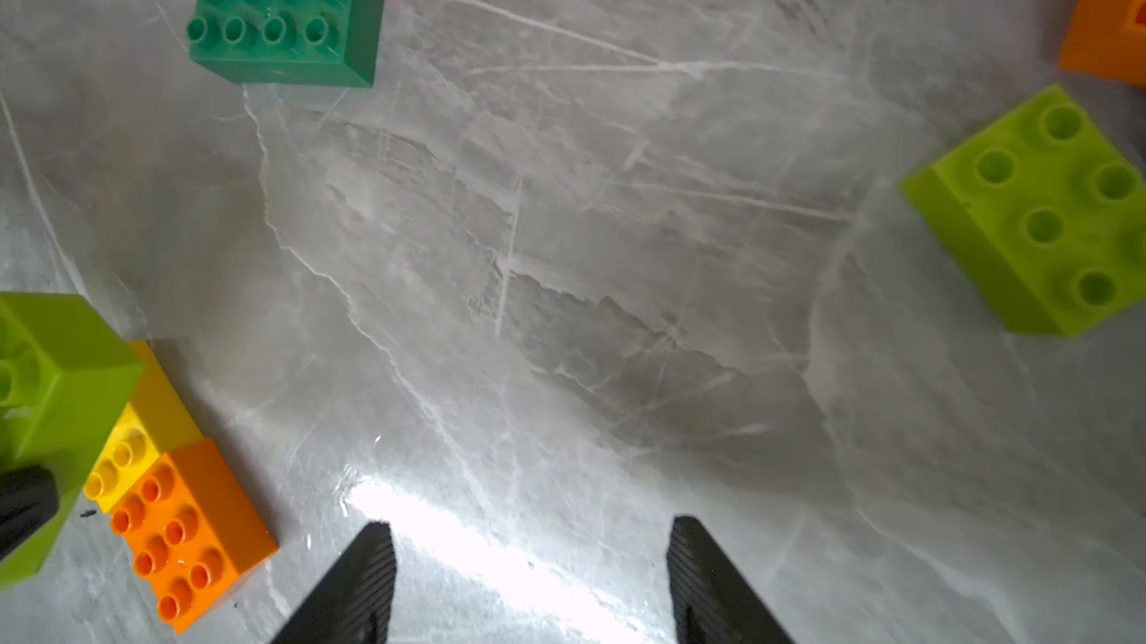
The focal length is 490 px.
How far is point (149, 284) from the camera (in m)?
0.198
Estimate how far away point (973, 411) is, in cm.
13.2
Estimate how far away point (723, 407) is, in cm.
14.6
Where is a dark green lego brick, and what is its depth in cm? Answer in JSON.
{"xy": [285, 26], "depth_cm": 16.4}
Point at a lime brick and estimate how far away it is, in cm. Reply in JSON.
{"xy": [1043, 211], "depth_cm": 11.3}
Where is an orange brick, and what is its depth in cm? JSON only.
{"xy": [194, 532], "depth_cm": 16.4}
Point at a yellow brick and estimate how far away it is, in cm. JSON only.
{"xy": [156, 427], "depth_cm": 17.5}
